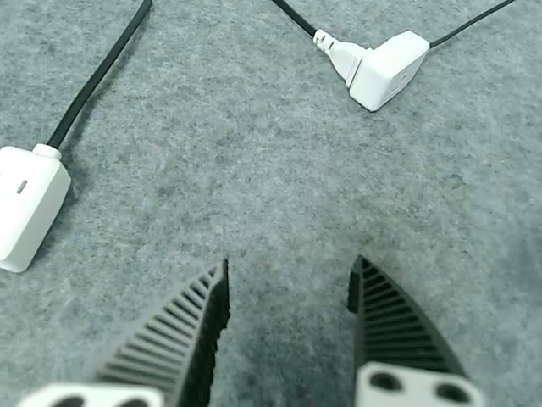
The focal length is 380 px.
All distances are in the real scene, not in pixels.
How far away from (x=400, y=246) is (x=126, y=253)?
0.12m

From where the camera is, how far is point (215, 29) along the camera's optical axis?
0.21m

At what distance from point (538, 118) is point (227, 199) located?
0.17 meters

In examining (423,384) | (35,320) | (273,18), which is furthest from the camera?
(273,18)

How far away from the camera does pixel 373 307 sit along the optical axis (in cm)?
9.9

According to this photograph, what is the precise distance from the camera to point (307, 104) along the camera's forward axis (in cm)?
18.9

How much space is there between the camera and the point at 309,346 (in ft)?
0.50

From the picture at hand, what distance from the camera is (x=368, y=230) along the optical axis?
171 millimetres

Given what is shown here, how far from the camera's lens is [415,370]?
0.256ft

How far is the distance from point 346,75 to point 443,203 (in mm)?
78

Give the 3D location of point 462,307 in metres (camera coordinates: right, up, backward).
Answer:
(0.086, -0.045, -0.164)

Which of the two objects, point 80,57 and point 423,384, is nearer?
point 423,384

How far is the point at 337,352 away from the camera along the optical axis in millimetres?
153

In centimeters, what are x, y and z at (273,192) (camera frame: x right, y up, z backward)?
(0.5, 0.4, -17.1)

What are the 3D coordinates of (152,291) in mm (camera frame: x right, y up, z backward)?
(-43, -35, -150)

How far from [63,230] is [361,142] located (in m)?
0.14

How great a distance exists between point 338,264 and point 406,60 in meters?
0.10

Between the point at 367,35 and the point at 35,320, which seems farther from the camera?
the point at 367,35

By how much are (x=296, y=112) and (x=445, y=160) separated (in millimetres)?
76

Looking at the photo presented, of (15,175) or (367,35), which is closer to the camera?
(15,175)

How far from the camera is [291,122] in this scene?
18.4 cm

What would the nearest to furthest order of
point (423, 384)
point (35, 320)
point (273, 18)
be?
point (423, 384)
point (35, 320)
point (273, 18)

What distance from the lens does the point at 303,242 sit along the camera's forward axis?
0.17m
